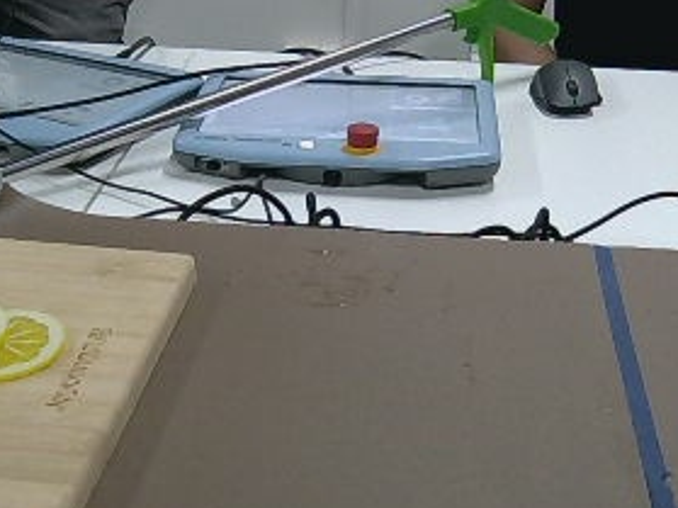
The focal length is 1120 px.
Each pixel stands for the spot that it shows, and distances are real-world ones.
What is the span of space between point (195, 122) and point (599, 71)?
1.704 ft

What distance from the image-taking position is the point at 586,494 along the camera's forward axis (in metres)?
0.475

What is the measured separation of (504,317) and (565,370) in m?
0.056

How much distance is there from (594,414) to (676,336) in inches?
3.65

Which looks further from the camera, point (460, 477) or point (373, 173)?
point (373, 173)

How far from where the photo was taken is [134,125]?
100.4 cm

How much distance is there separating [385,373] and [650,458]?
0.131 meters

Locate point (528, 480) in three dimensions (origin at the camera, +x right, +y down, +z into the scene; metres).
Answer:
(0.081, 0.097, 0.482)

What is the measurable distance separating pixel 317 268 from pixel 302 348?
0.286 ft

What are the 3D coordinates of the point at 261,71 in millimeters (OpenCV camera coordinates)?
(-83, -194, 1200)

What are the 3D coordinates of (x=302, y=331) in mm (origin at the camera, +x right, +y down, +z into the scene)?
(-19, 41, 585)

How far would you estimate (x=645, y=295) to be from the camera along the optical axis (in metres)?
0.630

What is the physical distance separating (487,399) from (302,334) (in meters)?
0.105

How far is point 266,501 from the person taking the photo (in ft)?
1.522

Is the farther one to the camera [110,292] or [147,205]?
[147,205]

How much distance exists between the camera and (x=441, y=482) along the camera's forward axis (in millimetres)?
479

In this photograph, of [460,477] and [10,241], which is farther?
[10,241]

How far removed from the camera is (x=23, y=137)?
1013 mm

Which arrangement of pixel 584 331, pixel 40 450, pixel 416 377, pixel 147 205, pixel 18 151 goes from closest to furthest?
pixel 40 450 < pixel 416 377 < pixel 584 331 < pixel 147 205 < pixel 18 151

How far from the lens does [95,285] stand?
0.586 meters

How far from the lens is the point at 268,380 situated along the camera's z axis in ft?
1.786

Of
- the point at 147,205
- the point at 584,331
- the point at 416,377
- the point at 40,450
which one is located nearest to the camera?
the point at 40,450

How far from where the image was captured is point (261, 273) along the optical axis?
0.639 m
